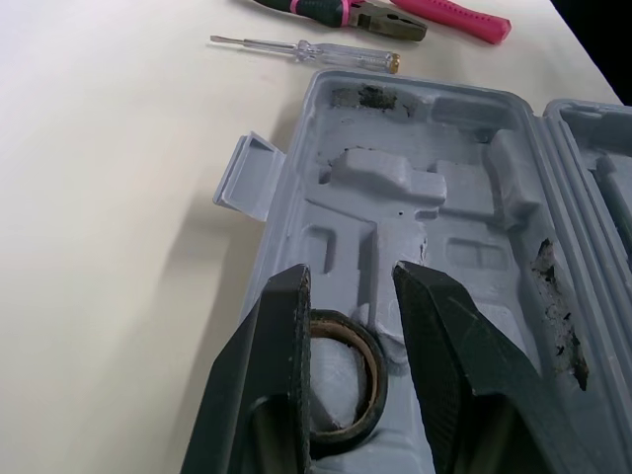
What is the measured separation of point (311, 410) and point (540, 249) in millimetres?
112

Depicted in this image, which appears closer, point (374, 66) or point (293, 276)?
point (293, 276)

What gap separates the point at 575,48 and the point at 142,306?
1.154 ft

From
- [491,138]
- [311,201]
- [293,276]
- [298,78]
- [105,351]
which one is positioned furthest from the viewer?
[298,78]

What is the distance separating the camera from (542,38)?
12.09 inches

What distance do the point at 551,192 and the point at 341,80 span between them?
0.391 ft

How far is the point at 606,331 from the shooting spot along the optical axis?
13.0 centimetres

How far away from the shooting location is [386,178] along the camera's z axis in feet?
0.555

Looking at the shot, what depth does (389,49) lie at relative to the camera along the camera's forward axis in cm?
28.4

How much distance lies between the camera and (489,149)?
19.8cm

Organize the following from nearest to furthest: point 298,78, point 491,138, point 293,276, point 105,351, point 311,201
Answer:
1. point 293,276
2. point 105,351
3. point 311,201
4. point 491,138
5. point 298,78

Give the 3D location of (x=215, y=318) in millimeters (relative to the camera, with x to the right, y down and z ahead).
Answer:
(-39, 30, 147)

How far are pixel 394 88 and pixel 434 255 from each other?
10.2cm

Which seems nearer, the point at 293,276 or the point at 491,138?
the point at 293,276

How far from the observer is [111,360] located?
138 millimetres

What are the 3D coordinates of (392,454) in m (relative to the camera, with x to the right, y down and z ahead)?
(0.021, 0.063, 0.113)

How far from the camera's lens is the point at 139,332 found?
0.145 metres

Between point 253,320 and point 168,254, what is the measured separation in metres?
0.108

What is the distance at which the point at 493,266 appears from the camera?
15.7cm

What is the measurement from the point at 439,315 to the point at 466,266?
0.307 ft

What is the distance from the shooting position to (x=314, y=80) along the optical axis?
8.20 inches

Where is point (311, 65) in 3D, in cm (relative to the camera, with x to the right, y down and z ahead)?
(-0.6, -12.0, 26.6)

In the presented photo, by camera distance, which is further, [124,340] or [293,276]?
[124,340]
